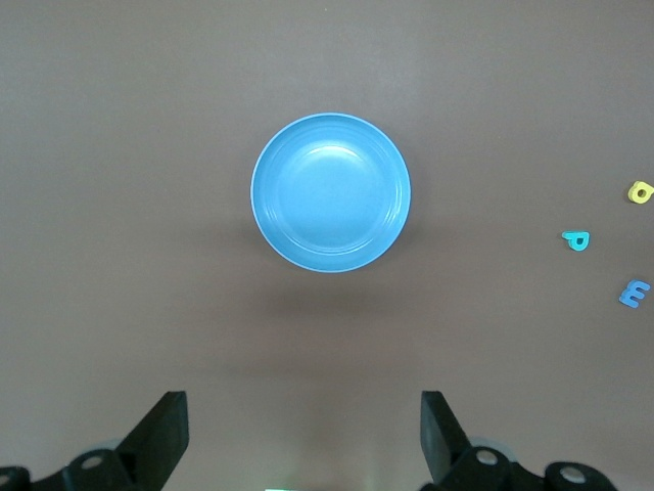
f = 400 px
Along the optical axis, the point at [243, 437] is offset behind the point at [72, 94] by 12 cm.
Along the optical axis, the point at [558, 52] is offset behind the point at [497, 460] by 37 cm.
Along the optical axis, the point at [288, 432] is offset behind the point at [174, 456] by 47 cm.
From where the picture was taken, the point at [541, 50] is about 47 cm away.
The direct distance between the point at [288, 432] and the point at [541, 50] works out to 62 cm.
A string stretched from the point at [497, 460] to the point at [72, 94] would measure 59 cm.
